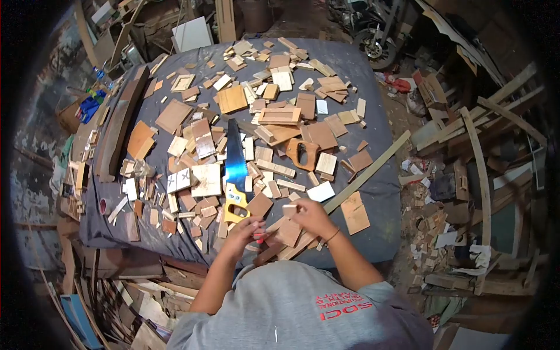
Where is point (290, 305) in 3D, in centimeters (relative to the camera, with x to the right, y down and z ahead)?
(0.8, 20.2, 23.6)

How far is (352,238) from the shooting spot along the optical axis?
2.016 feet

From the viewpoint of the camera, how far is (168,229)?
1.901 feet

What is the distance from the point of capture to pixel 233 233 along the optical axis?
42.6 cm

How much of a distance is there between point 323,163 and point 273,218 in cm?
26.3

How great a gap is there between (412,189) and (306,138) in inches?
55.37

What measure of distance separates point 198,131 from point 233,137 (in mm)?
950

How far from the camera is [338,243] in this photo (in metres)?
0.411

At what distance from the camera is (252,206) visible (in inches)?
23.27

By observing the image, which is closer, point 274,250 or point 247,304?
point 247,304

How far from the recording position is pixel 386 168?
0.660 meters

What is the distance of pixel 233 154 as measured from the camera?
640 millimetres

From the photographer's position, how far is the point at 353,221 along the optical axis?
2.009ft

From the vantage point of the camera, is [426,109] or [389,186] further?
[426,109]

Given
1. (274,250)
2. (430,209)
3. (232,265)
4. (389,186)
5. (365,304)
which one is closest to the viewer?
(365,304)

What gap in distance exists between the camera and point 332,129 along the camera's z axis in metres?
0.684

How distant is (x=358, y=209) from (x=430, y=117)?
68.65 inches

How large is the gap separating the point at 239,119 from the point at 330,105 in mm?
392

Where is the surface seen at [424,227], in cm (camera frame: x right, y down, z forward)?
(140.3, 48.7, 136.1)

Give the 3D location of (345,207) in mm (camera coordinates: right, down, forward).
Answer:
(219, 103, 625)

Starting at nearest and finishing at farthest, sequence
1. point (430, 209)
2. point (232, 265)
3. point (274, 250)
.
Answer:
point (232, 265) → point (274, 250) → point (430, 209)

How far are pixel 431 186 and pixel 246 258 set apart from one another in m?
1.760

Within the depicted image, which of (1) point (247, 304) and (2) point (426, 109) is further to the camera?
(2) point (426, 109)
